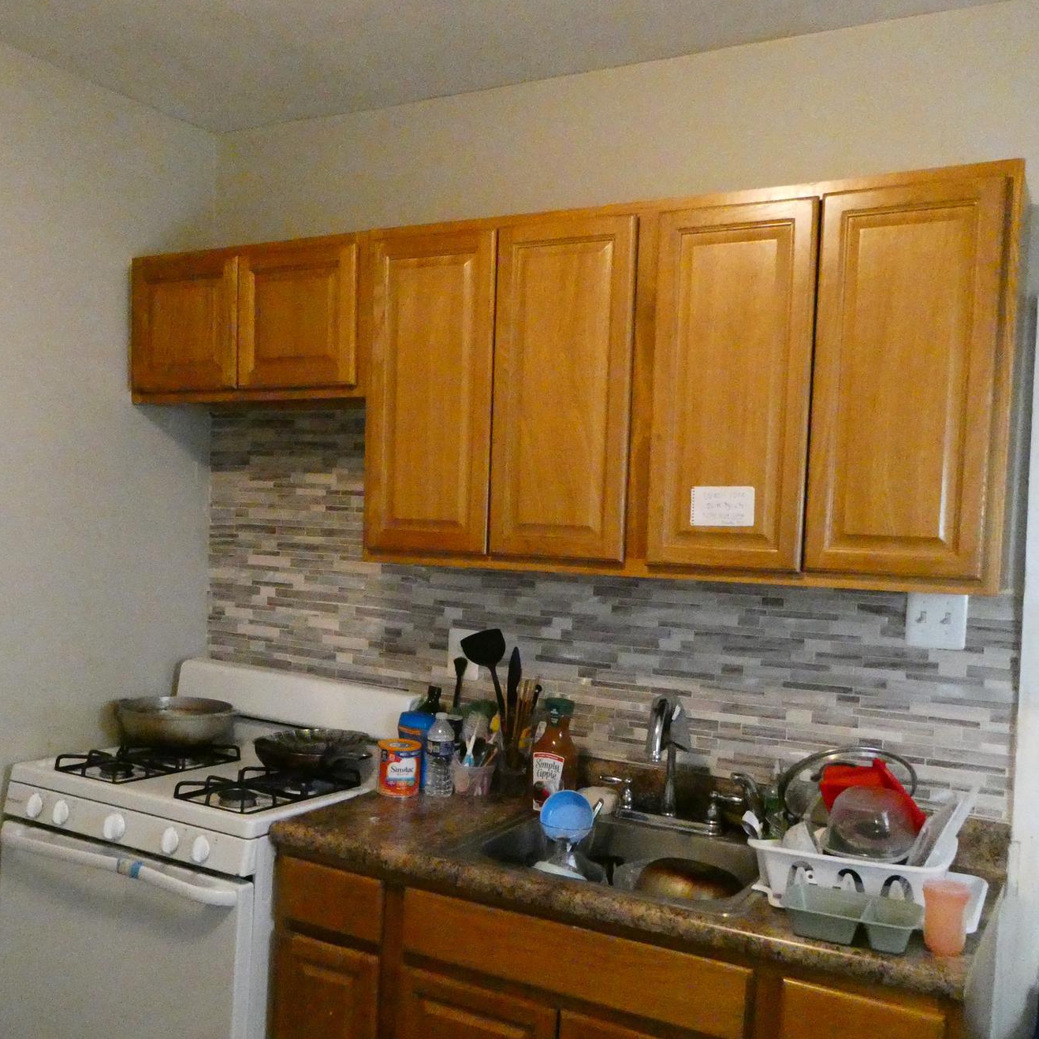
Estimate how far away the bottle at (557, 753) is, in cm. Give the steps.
Edge pixels: (545, 699), (542, 804)
Real span ≈ 25.0 cm
Span in pixels = √((545 − 542)² + (804 − 699)²) = 105 px
Focal length ≈ 1120 px
Depth = focal length × real span ÷ span in pixels = 1120 × 25.0 ÷ 105 = 266.7 cm
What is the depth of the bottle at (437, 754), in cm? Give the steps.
Edge pixels: (443, 712), (437, 797)
Real span ≈ 20.8 cm
Span in pixels = √((443 − 437)² + (797 − 712)²) = 85 px
Depth = focal length × real span ÷ span in pixels = 1120 × 20.8 ÷ 85 = 274.1 cm
